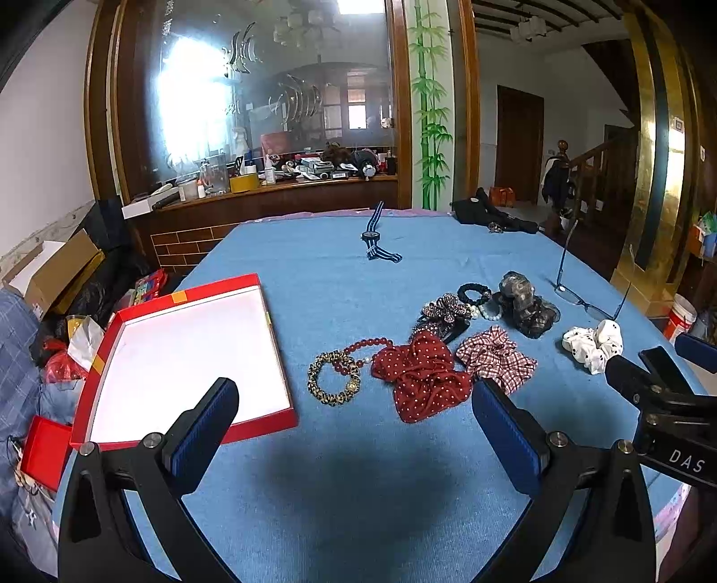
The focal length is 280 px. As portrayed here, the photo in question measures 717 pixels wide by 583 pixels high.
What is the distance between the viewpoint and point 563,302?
1.223 feet

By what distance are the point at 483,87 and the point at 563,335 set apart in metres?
4.858

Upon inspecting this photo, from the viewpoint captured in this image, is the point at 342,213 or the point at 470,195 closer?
the point at 342,213

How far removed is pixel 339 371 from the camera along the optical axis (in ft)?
0.949

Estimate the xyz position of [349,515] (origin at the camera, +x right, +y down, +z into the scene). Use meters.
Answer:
(-0.005, 0.161, 0.160)

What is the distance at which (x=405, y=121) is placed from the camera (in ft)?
2.554

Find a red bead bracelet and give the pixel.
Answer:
(364, 348)

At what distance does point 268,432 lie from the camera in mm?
222

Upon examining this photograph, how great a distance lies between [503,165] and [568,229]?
2.071 metres

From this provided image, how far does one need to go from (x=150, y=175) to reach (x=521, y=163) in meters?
5.089

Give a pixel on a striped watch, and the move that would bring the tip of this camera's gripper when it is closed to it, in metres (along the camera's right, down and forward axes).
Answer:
[371,236], offset (0.035, -0.175, 0.466)

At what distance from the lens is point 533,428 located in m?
0.067

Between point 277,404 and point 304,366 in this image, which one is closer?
point 277,404

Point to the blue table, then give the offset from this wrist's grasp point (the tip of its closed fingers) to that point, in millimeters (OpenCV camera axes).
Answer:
(359, 493), offset (3, 116, 46)

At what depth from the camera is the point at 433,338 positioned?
0.262 m

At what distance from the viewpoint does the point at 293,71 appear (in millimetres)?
775

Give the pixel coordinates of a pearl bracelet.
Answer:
(484, 312)

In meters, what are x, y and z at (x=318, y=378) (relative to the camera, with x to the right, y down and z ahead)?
(-0.039, 0.083, 0.283)

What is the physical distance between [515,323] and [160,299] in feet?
1.765

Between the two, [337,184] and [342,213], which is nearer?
[342,213]

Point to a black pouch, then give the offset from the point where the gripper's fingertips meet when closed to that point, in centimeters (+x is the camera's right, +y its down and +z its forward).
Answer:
(487,215), offset (37.2, -27.2, 55.7)

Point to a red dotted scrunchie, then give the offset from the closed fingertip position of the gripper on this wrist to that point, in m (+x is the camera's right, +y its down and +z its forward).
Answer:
(424,377), offset (0.064, 0.037, 0.114)

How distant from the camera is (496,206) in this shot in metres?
3.854
